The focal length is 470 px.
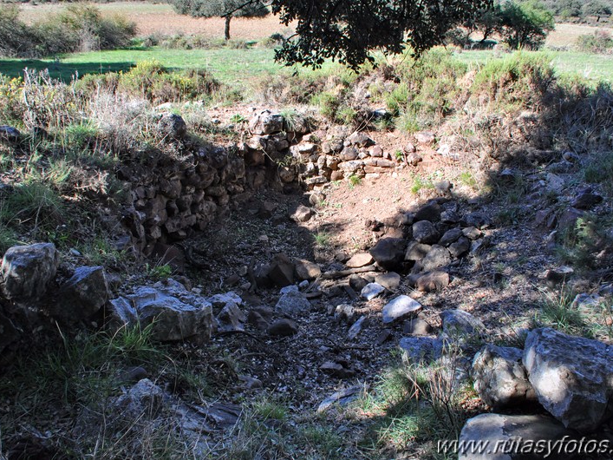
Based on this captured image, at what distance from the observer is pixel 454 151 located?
25.4 feet

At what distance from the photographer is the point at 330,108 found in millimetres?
8623

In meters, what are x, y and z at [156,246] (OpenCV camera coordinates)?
(-1.91, 0.22, 6.02)

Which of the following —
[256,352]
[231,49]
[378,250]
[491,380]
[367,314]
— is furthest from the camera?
[231,49]

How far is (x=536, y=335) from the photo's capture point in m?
2.78

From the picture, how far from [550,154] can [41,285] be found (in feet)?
22.6

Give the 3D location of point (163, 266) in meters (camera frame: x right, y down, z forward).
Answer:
(-1.33, 0.34, 4.41)

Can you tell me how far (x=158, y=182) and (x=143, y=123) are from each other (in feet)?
2.71

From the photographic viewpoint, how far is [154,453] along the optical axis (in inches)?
92.5

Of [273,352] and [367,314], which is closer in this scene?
[273,352]

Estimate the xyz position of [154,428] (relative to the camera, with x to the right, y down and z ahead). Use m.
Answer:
(-0.81, 1.06, 2.53)

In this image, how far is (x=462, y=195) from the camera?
7.03 m

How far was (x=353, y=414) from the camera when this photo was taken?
10.1ft

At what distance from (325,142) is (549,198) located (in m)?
3.84

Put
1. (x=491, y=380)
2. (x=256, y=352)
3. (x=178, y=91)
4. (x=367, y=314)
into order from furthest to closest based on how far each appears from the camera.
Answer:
(x=178, y=91) > (x=367, y=314) > (x=256, y=352) > (x=491, y=380)

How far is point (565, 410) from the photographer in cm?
235

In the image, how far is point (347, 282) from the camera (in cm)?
580

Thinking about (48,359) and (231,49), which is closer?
(48,359)

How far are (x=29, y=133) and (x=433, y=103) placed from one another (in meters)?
6.41

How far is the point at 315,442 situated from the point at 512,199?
4.88 meters

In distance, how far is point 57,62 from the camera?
15.2 meters

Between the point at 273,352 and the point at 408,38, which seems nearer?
the point at 273,352

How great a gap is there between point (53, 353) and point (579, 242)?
189 inches
